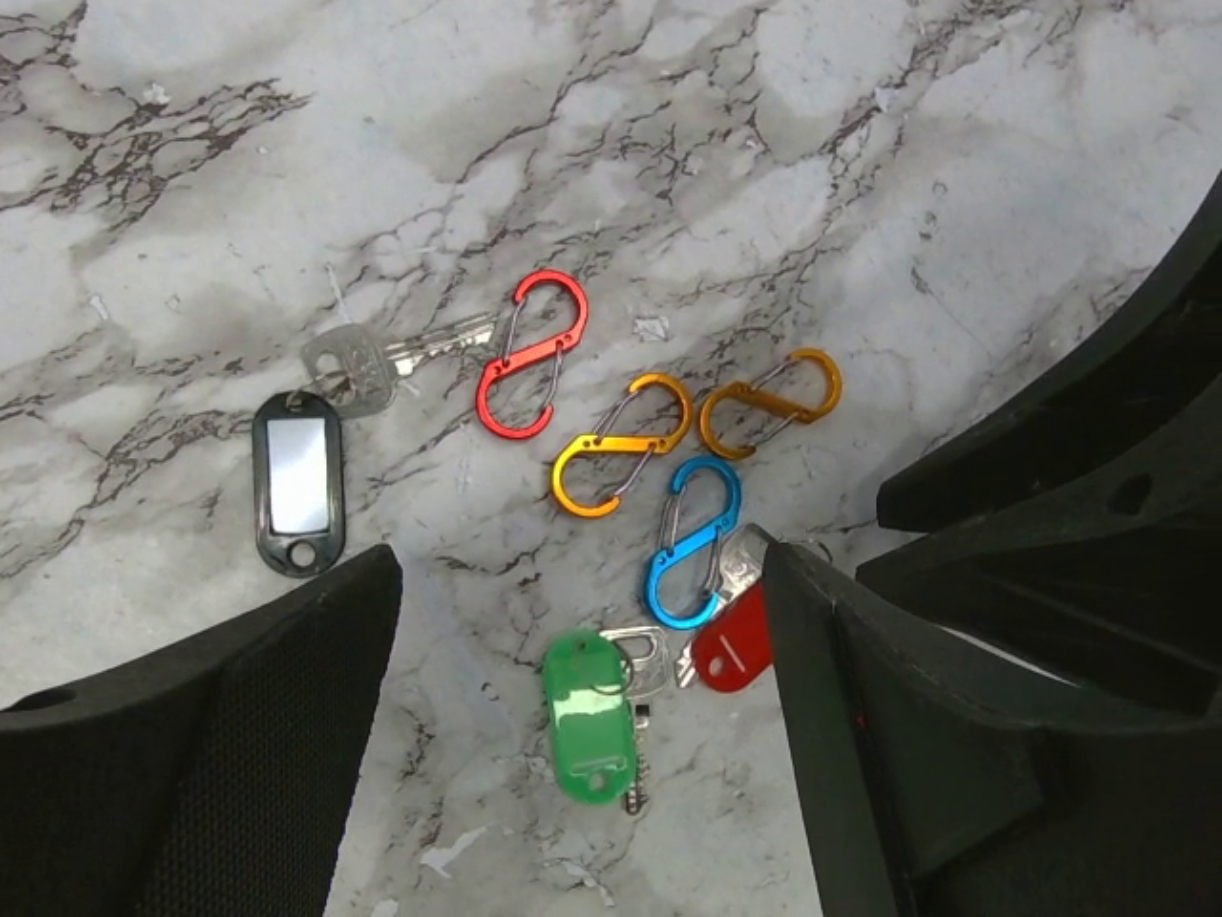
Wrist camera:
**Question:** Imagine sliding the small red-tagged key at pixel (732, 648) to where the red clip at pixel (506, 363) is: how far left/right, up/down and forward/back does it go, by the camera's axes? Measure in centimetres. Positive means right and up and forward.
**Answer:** -6.5, 8.2, -1.3

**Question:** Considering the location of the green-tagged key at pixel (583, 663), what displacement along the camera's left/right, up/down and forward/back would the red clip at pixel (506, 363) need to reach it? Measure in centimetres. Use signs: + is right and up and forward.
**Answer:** 2.1, -8.3, 0.0

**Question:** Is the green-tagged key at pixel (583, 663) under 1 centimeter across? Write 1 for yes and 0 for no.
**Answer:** 0

